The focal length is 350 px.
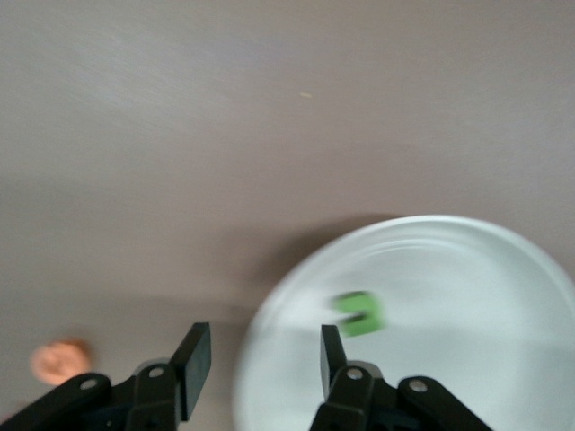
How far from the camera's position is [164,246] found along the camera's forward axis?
19.8cm

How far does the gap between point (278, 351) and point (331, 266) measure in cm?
5.8

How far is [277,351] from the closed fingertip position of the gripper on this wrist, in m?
0.04

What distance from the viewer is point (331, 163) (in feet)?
0.64

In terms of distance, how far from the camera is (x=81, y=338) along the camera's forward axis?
0.20 metres

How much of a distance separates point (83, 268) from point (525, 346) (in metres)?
0.26

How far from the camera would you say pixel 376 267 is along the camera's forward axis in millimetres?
197

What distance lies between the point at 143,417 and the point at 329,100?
0.17m

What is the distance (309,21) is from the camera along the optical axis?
18.5 centimetres

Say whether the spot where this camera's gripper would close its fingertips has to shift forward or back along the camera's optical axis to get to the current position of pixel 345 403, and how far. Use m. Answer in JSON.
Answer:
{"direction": "back", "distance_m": 0.067}

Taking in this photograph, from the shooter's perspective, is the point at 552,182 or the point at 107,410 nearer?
the point at 107,410

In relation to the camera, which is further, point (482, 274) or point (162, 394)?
point (482, 274)

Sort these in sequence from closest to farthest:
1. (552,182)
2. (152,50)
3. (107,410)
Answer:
(107,410)
(152,50)
(552,182)

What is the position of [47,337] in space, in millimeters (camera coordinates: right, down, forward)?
(-143, 71, 202)

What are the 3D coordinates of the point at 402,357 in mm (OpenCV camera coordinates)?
(68, 85, 208)

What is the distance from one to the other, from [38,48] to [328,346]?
0.680 feet

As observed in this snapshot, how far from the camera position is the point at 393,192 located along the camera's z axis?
200 mm

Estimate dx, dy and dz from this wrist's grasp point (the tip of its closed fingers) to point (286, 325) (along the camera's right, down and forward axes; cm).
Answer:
(0.9, 0.2, 3.2)

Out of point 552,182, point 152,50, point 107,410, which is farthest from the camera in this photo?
point 552,182

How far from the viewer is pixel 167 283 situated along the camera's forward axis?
0.659 feet

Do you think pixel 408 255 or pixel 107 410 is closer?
pixel 107 410

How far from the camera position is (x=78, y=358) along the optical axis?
0.662 ft

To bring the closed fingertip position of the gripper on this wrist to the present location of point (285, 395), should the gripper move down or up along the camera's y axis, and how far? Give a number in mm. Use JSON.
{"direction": "down", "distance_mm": 46}

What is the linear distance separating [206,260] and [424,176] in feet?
0.44

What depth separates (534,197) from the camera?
0.20 metres

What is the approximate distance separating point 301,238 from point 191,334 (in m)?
0.08

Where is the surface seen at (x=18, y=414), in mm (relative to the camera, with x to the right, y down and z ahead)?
(-76, 56, 97)
